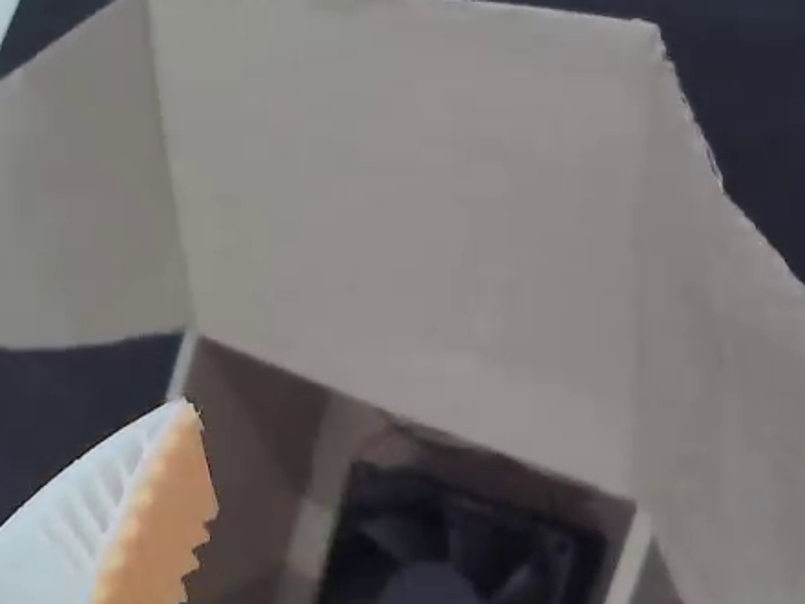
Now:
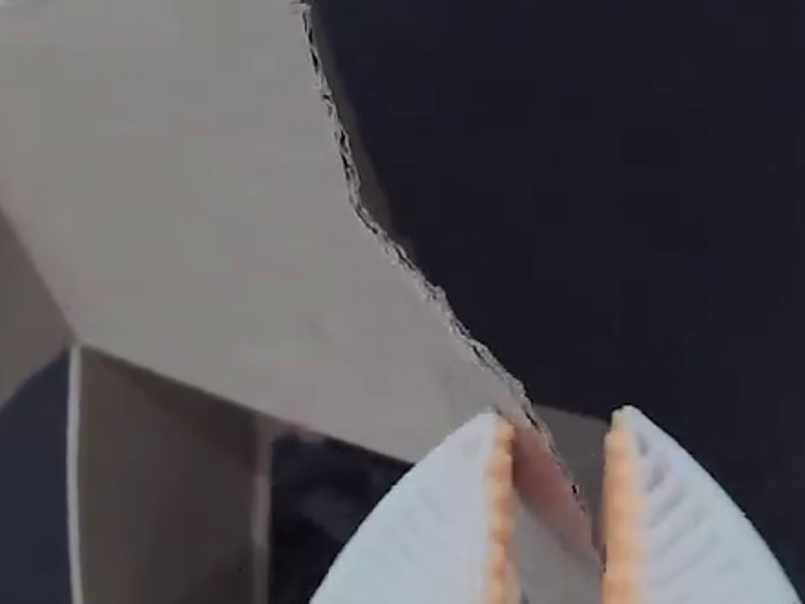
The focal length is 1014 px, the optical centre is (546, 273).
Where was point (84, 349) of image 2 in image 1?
[200, 337]
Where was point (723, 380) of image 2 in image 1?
hidden
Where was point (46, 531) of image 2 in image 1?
hidden
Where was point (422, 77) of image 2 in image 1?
hidden
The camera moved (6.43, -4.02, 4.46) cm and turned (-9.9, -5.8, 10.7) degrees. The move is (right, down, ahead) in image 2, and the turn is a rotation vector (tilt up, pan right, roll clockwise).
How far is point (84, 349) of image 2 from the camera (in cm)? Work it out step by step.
Match in image 1: (200, 337)
Lens distortion: too large to triangulate
Estimated depth ≈ 28.9 cm
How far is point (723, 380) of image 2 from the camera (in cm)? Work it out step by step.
Match in image 1: hidden, so can't triangulate
Estimated depth ≈ 28.6 cm
